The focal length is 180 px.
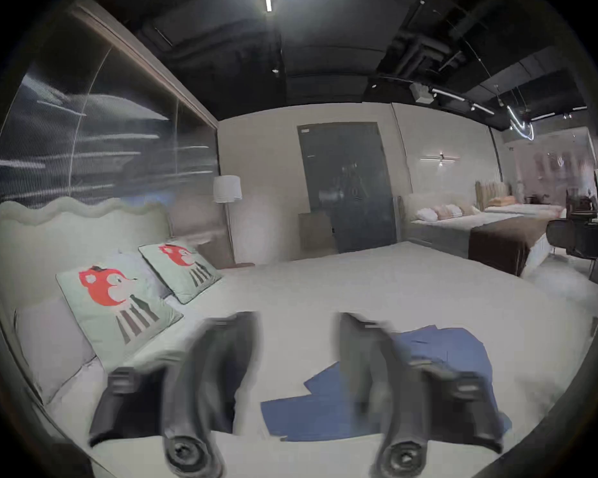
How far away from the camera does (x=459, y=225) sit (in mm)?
1583

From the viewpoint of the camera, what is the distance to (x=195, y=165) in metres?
1.970

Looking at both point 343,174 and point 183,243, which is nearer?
point 183,243

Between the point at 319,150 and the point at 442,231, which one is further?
the point at 319,150

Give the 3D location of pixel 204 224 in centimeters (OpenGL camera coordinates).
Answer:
(-117.7, 17.6, -209.0)

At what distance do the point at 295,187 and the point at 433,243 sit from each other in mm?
2201

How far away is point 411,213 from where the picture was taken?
261.8cm

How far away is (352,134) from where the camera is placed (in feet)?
8.843

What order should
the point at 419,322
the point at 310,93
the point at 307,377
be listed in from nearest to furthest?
1. the point at 307,377
2. the point at 419,322
3. the point at 310,93

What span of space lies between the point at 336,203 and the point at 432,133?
2.618 meters

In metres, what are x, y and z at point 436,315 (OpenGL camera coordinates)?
(0.400, -0.223, -0.405)

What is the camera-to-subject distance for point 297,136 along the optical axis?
2.689 metres

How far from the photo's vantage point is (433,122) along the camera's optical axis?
2.605 m

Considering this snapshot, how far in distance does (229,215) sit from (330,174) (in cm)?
175.1

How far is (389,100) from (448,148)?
1597mm

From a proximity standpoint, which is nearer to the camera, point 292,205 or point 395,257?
point 395,257

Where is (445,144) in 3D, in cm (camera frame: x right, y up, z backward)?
(304.2, 196.0, -265.6)

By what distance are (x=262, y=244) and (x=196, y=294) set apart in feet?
6.604

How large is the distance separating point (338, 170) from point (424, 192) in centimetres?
169.2

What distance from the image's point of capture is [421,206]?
2.594m

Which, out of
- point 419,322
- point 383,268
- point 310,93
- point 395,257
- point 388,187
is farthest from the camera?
point 388,187

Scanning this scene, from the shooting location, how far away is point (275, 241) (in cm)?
284.8

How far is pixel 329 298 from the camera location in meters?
0.674
